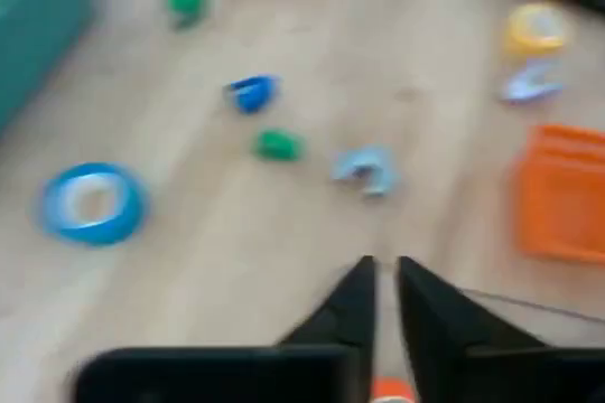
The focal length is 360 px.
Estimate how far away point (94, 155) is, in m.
0.301
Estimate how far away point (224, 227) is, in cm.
29.6
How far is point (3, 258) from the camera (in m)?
0.267
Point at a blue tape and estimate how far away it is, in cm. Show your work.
Location: (106, 231)
Edges: (85, 242), (103, 163)
Size in the image = sqrt((103 - 85)**2 + (242 - 163)**2) = 81 px
Actual size ~ 6.0 cm
Depth = focal length * actual size / size in the image = 360 * 6.0 / 81 = 26.7 cm
